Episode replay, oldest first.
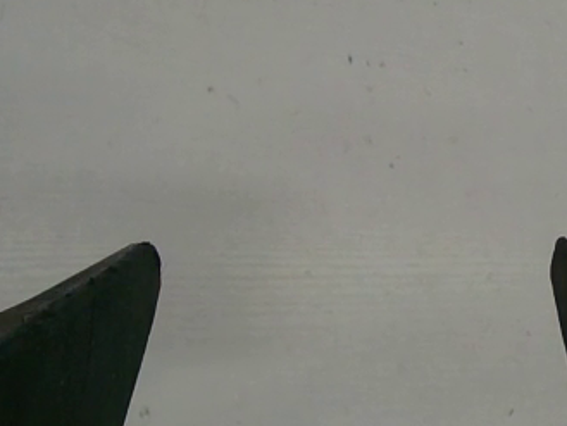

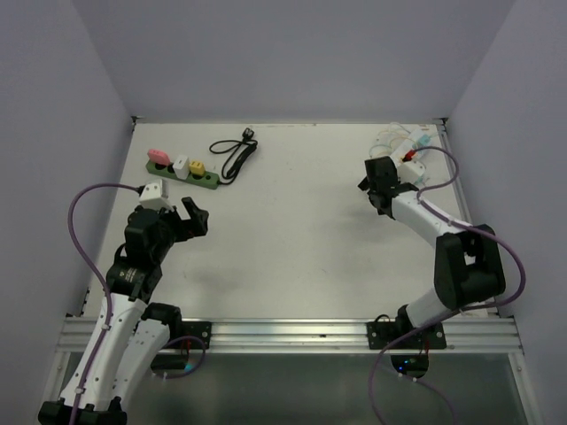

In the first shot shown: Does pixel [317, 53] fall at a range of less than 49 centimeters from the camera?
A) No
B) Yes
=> B
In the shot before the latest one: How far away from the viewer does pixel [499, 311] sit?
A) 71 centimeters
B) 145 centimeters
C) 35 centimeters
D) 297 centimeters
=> C
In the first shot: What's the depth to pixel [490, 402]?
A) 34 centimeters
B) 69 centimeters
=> A
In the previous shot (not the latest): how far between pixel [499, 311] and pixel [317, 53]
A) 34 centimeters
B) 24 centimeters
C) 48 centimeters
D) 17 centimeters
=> D
